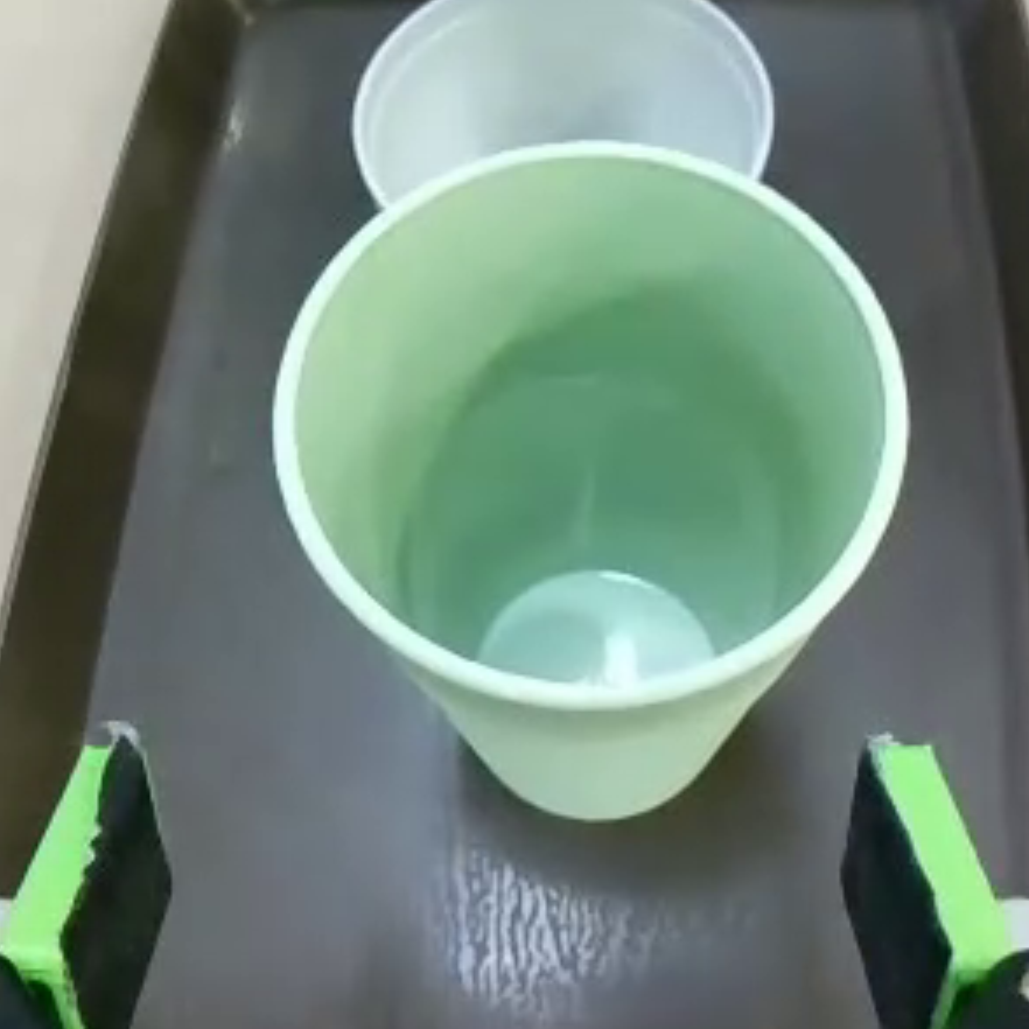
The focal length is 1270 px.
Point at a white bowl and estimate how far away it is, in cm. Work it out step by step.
Position in the image: (554, 50)
Edge pixels: (357, 92), (762, 61)
Size in pixels = √((762 − 357)² + (92 − 61)²) = 406 px
True size ≈ 11.3 cm
Depth = focal length × true size ÷ size in pixels = 1270 × 11.3 ÷ 406 = 35.3 cm
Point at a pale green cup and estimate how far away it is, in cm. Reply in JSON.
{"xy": [593, 418], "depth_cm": 25.4}
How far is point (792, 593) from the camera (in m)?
0.21
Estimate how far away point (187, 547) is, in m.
0.34
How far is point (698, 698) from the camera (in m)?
0.15
